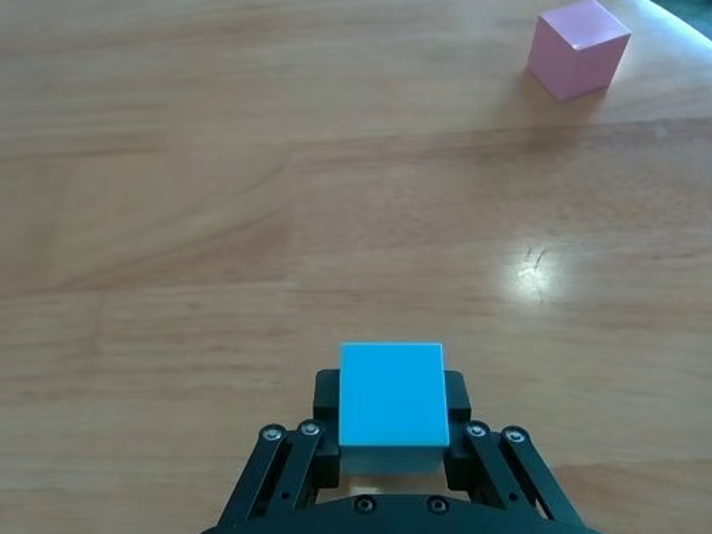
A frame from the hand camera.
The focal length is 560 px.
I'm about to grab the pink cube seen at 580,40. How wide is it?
Around 47 mm.
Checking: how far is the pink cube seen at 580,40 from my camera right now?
Around 249 mm.
